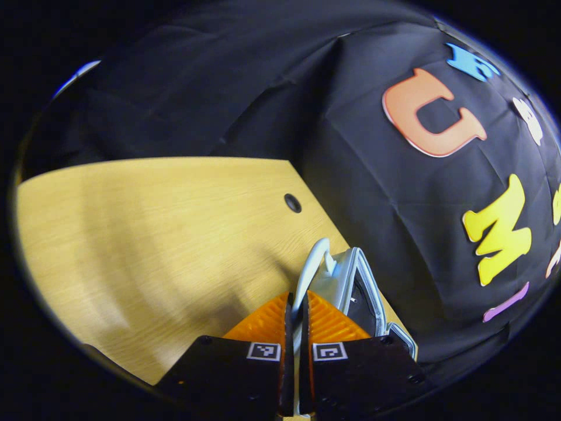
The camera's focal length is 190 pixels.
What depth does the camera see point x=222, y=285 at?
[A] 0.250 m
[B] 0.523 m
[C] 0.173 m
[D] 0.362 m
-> C
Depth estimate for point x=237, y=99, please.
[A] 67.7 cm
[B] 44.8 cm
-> B
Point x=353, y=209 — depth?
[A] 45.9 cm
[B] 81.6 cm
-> A
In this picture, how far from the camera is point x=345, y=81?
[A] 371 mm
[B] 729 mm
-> A
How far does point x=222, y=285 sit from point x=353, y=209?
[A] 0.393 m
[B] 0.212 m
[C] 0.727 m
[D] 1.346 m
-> A
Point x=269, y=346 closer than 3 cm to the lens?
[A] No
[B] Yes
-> A
